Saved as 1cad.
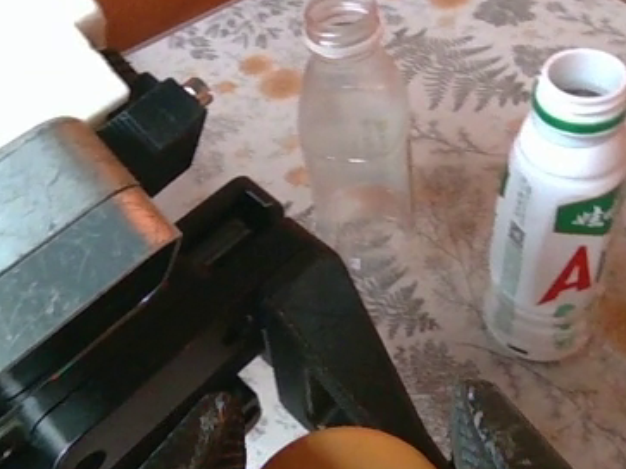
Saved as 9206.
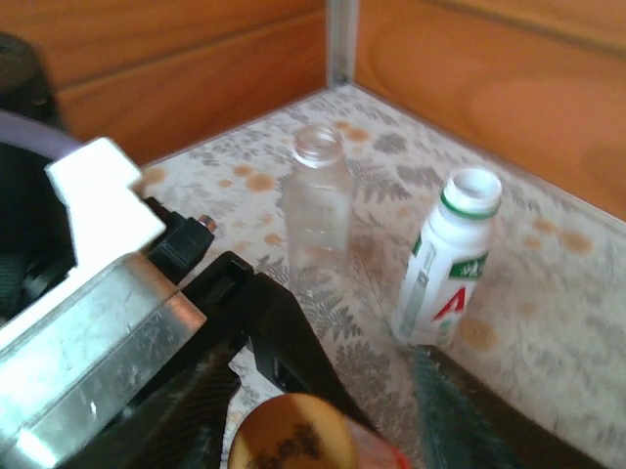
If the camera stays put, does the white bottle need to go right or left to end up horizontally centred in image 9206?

left

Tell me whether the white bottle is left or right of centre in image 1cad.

right

